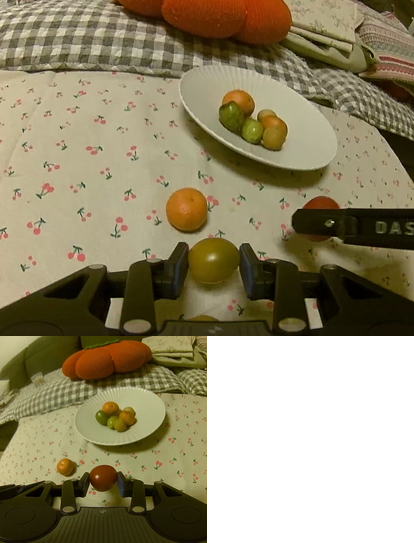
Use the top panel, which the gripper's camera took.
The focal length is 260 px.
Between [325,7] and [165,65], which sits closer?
[165,65]

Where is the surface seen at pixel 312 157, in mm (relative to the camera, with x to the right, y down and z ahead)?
(122, -13, 291)

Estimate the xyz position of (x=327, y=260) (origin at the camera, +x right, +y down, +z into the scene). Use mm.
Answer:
(119, 89, 228)

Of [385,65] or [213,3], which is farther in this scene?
[385,65]

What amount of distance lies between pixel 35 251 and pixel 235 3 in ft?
1.334

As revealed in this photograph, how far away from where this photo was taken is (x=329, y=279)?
0.262 feet

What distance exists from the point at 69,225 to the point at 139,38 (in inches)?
11.62

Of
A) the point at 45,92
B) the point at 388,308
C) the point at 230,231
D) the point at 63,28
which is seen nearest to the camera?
the point at 388,308

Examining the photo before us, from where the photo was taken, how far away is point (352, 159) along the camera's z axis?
382 mm

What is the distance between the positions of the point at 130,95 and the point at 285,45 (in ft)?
1.470

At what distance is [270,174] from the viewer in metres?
0.292

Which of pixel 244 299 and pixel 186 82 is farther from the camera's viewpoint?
pixel 186 82

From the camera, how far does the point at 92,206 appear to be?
205 millimetres

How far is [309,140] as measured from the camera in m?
0.328

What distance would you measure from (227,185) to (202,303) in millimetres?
122

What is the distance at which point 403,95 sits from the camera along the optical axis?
64.9cm

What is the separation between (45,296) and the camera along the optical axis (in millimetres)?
65

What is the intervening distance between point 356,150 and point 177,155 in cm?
32.2

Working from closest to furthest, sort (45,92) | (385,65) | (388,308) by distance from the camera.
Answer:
1. (388,308)
2. (45,92)
3. (385,65)

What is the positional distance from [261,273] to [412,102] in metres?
0.915

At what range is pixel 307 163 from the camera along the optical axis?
27.6 cm

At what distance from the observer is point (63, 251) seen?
17.0cm

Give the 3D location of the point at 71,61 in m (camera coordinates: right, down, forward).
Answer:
(-0.193, -0.155, 0.320)
